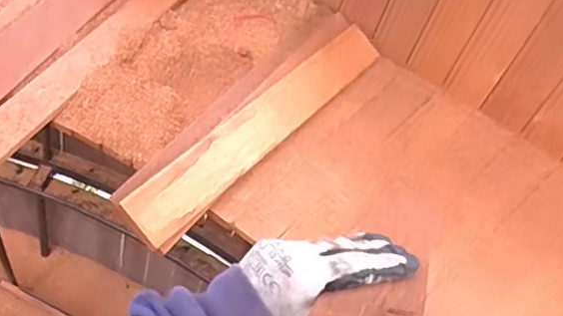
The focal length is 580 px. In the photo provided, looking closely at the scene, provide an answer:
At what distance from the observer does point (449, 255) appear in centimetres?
72.3

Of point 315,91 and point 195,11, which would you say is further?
point 195,11

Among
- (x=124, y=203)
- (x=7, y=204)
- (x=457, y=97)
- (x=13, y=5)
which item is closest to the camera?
(x=124, y=203)

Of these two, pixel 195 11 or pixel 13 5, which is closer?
pixel 13 5

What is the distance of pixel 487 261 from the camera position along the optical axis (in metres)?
0.729

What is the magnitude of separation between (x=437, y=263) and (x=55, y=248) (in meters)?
1.132

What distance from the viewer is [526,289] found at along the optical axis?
0.715 metres

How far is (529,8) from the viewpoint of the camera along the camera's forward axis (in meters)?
0.850

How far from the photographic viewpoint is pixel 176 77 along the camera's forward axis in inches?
32.39

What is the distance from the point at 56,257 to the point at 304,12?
38.80 inches

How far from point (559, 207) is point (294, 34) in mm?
427

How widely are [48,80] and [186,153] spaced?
0.805ft

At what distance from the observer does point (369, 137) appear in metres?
0.845

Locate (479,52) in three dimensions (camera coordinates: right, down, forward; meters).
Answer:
(0.267, -0.142, 0.905)

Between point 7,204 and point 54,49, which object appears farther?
point 7,204

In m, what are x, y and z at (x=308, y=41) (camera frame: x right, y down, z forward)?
(0.033, -0.168, 0.909)

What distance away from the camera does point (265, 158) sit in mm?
764

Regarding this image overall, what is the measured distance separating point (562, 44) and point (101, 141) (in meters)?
0.601

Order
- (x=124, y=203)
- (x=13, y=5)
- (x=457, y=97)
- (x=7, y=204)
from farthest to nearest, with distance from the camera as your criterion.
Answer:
(x=7, y=204)
(x=457, y=97)
(x=13, y=5)
(x=124, y=203)

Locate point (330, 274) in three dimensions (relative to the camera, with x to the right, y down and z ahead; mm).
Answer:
(30, 77, 386)

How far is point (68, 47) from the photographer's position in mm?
834

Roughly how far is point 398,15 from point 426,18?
4.1 cm

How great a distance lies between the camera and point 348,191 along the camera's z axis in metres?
0.761
